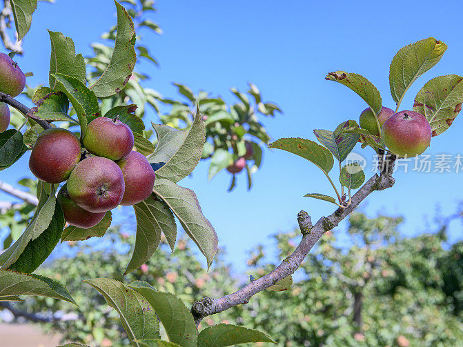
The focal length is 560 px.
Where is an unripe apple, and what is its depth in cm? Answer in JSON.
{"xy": [96, 184], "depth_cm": 56.0}
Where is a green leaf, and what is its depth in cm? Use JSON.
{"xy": [2, 288], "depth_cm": 55.9}
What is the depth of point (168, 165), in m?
0.68
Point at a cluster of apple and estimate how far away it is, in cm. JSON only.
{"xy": [399, 130], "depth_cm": 64.9}
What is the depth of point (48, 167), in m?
0.58
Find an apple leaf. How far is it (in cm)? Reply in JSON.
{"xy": [119, 58], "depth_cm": 67.9}
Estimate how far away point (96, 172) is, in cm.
56.4
